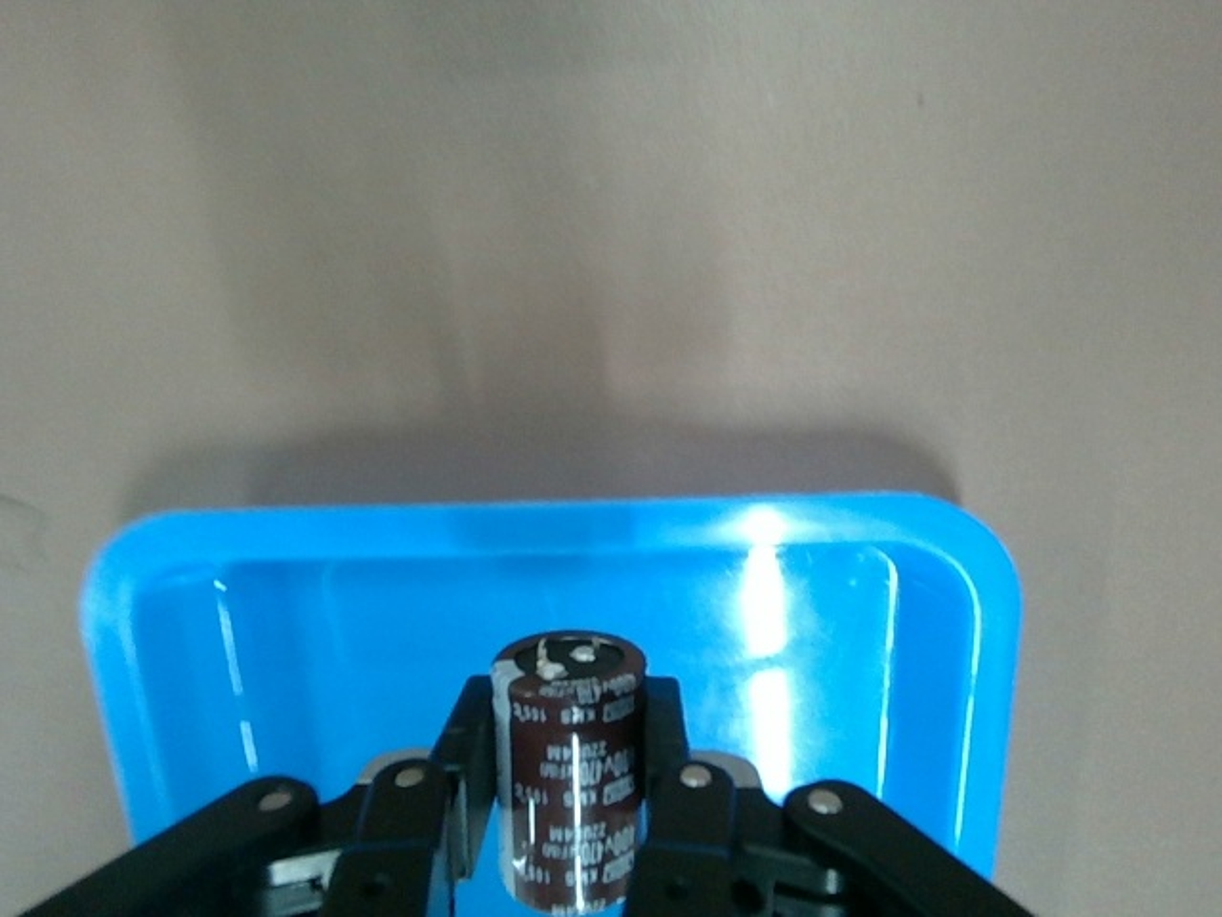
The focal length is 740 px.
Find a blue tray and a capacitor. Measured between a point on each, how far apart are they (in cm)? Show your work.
Blue tray: at (837, 631), depth: about 23.3 cm
Capacitor: at (566, 688), depth: about 13.1 cm
Difference across the image: about 8.0 cm
Depth difference = 23.3 - 13.1 = 10.2 cm
Straight-line distance = sqrt(difference across the image^2 + depth difference^2) = sqrt(8.0^2 + 10.2^2) = 13.0 cm
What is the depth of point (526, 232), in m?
0.209
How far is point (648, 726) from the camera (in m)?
0.142
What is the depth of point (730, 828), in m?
0.105
